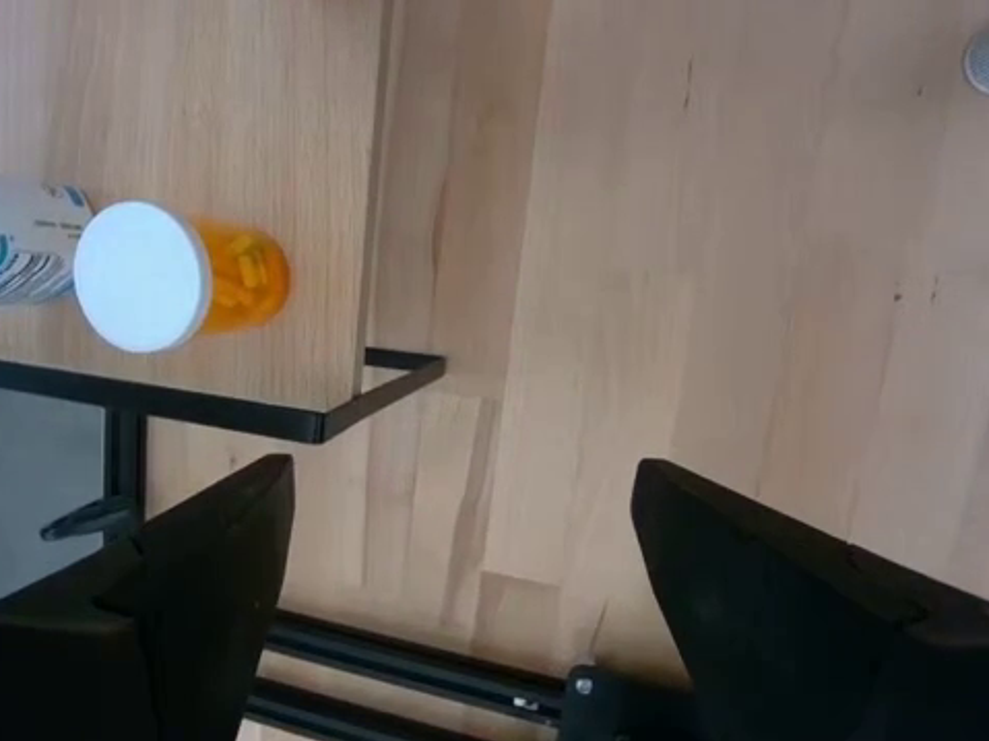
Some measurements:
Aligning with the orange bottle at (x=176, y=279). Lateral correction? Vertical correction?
7.9 cm to the left, then 1.5 cm up
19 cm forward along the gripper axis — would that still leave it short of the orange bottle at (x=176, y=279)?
no
